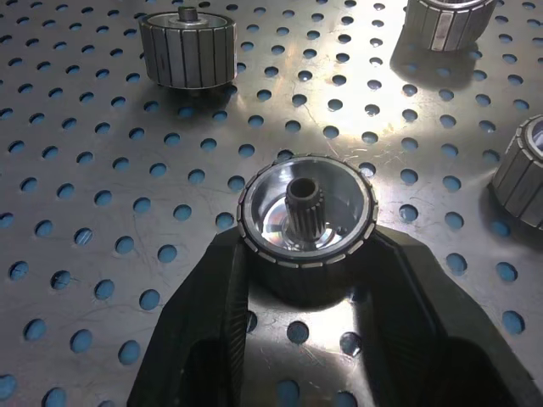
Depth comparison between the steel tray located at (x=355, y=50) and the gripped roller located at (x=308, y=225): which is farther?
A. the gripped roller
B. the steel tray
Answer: B
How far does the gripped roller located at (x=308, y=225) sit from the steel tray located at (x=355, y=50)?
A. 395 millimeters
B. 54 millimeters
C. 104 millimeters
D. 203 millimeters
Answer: C
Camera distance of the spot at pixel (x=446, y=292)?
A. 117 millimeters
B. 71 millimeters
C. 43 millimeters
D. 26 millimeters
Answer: B
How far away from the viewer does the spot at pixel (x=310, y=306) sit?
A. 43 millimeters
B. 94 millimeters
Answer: B
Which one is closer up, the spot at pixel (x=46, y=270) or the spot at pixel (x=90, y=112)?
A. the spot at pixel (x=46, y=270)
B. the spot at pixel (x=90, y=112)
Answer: A
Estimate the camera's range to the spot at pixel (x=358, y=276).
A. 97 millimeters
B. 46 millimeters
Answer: A
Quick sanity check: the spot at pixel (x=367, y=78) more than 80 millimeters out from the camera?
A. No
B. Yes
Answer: B
